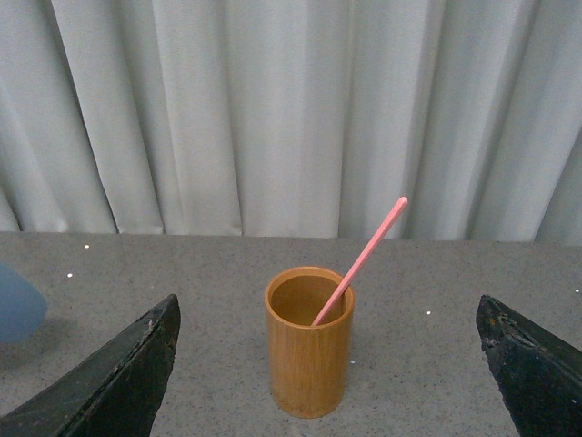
Euclidean distance to the cup from fingertips: 23 cm
